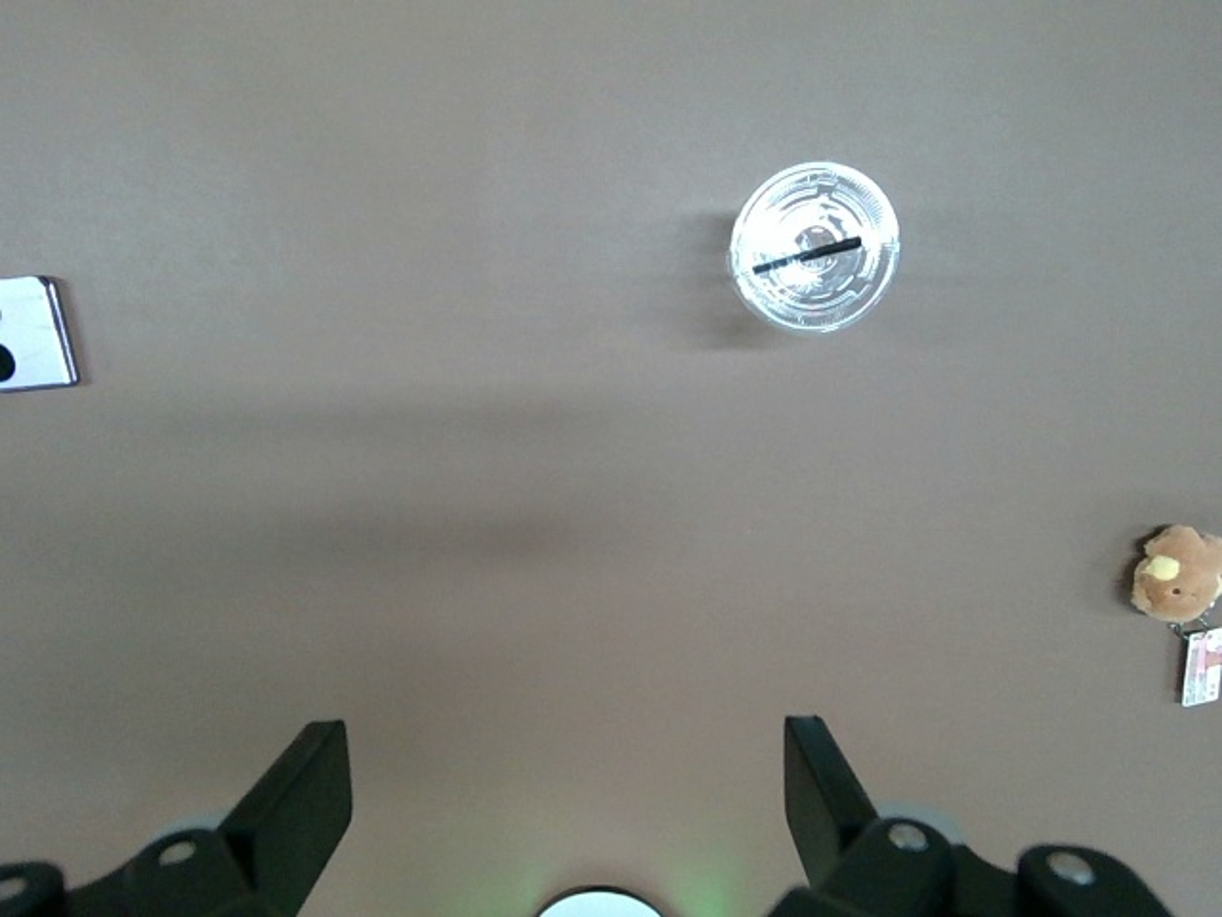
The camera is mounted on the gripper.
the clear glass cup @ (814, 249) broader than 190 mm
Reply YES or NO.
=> NO
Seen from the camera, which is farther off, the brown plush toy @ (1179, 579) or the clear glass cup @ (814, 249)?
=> brown plush toy
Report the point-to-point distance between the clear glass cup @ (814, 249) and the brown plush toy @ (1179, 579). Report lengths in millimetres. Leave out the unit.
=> 427
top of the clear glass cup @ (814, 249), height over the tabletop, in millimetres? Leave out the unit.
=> 168
